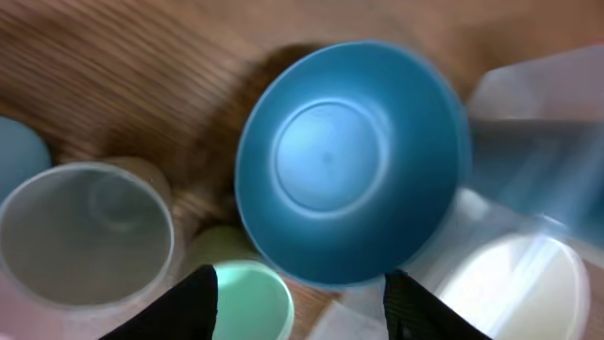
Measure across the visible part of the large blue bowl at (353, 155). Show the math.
Real size ≈ 16.7 cm
Opposite edges: (290, 275), (408, 51)
Size in pixels = sqrt((408 - 290)^2 + (275 - 51)^2) = 253 px
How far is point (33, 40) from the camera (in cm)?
19.0
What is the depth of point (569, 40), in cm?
30.9
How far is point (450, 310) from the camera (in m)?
0.067
